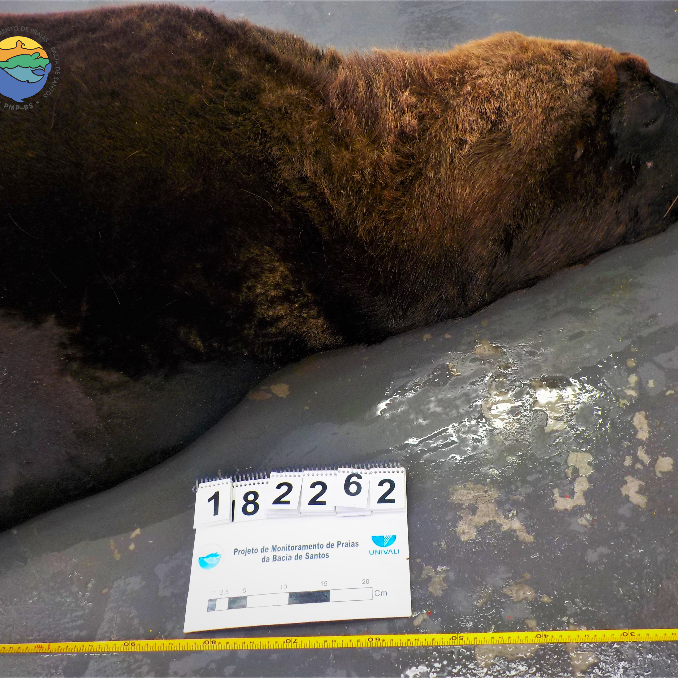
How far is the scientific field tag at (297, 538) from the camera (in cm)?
100.1
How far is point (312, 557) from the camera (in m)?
0.993
